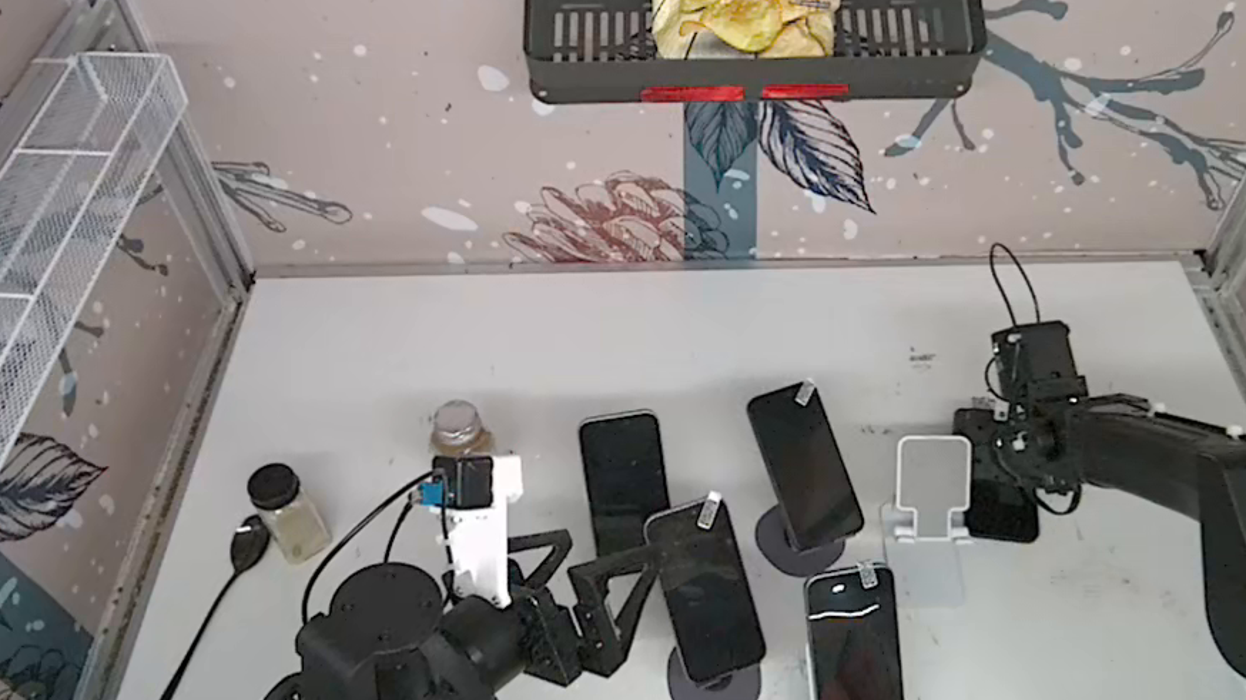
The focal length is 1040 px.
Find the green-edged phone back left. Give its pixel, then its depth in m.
(626, 475), 0.897 m
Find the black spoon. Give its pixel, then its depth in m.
(248, 542), 0.990 m
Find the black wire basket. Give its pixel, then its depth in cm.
(911, 23), 95.9 cm
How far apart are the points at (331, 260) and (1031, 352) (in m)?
0.835
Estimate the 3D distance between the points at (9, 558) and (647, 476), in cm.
54.1
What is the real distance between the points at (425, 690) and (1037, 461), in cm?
48.6
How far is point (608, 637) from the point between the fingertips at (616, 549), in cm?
9.5
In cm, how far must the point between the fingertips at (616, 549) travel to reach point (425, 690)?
18.8
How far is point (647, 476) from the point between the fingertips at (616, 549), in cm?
19.8
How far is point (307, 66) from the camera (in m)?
1.080
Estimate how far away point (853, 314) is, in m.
1.247
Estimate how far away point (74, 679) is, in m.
0.960
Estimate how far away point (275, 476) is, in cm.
93.3
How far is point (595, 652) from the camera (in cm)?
61.9
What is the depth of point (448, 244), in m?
1.261
